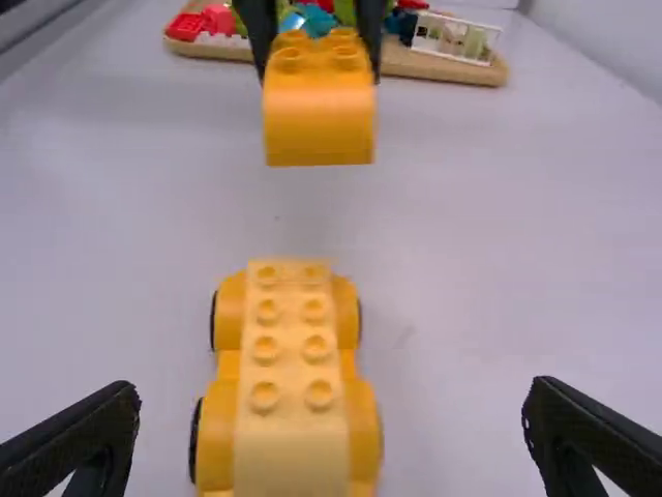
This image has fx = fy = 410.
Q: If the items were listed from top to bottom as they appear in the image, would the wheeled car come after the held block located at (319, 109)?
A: yes
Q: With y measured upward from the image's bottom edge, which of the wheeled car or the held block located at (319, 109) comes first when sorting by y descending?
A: the held block
